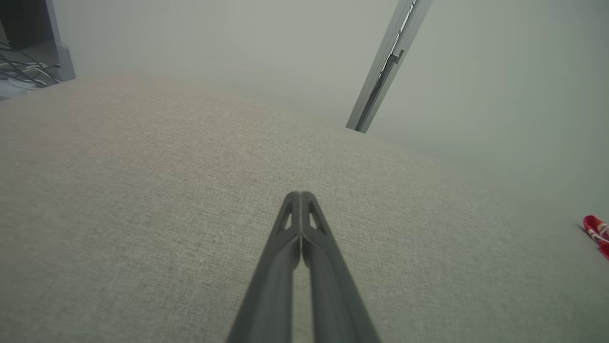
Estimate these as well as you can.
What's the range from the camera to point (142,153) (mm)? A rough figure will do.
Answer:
Close to 223 millimetres.
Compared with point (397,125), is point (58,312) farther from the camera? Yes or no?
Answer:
No.
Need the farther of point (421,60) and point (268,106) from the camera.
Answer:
Point (421,60) lies farther out.
